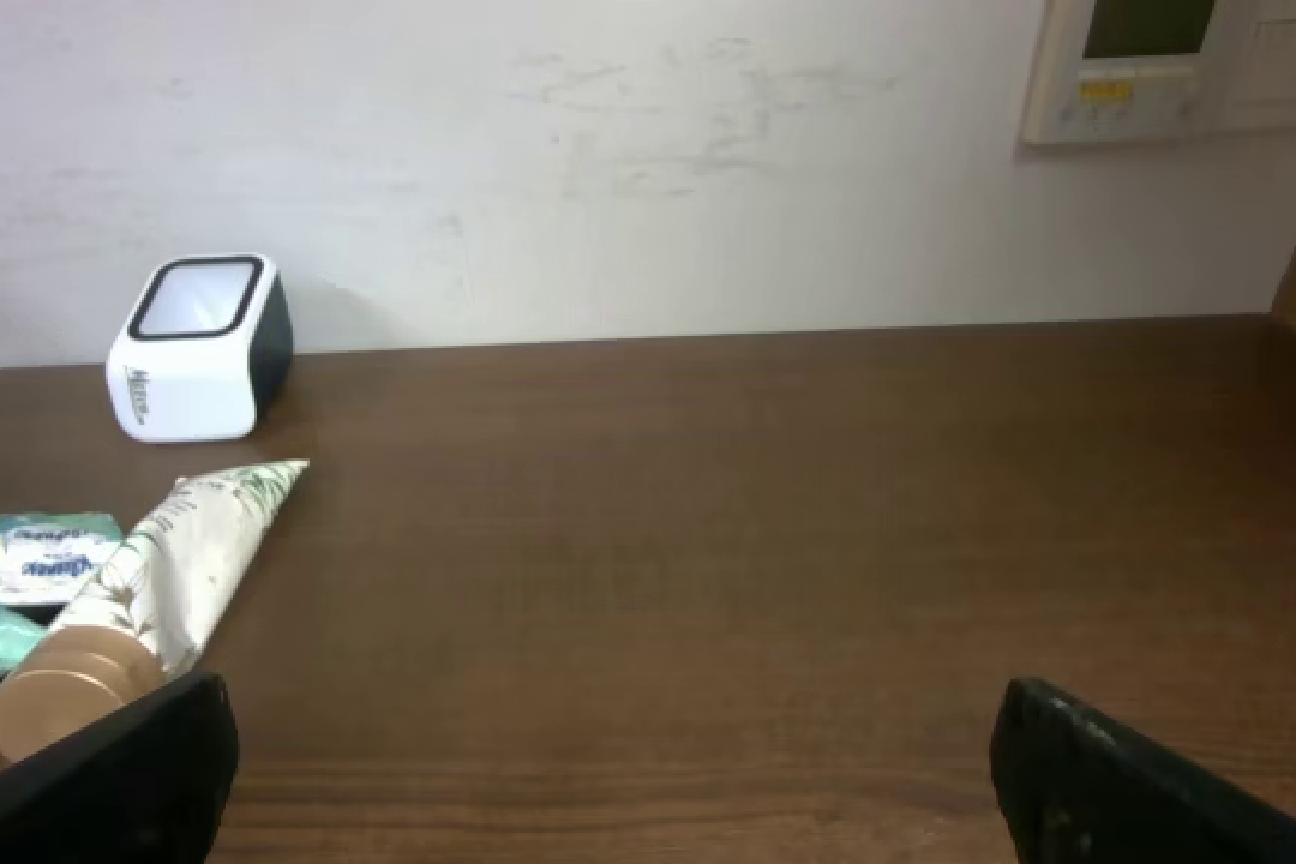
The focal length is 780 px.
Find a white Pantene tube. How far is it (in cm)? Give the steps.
Position in the image: (133, 627)
Opposite edges: (105, 564), (203, 650)
Span in the image = sqrt((203 - 105)**2 + (650 - 564)**2) = 130 px
Physical span ~ 5.4 cm
Distance = focal length * physical span / span in the image = 780 * 5.4 / 130 = 32.4 cm
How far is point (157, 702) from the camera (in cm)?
8.2
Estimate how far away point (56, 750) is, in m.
0.071
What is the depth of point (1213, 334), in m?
0.617
